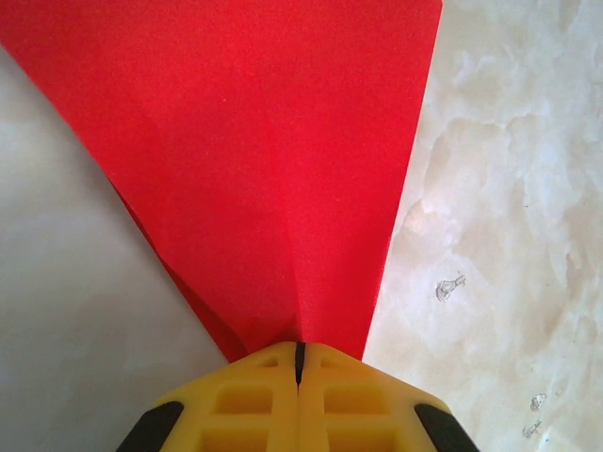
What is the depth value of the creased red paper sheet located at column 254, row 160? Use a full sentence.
The camera sees the creased red paper sheet located at column 254, row 160 at a depth of 8.7 cm.
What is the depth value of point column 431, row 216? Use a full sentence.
The camera sees point column 431, row 216 at a depth of 11.7 cm.
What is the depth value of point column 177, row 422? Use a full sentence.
The camera sees point column 177, row 422 at a depth of 5.8 cm.
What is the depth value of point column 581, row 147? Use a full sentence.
The camera sees point column 581, row 147 at a depth of 15.8 cm.
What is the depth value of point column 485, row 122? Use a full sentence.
The camera sees point column 485, row 122 at a depth of 12.9 cm.
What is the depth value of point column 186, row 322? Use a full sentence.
The camera sees point column 186, row 322 at a depth of 8.3 cm.
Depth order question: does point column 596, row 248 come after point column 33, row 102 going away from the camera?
Yes.
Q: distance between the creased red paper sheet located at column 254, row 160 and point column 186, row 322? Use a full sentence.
Measured point to point, the creased red paper sheet located at column 254, row 160 and point column 186, row 322 are 4.0 cm apart.
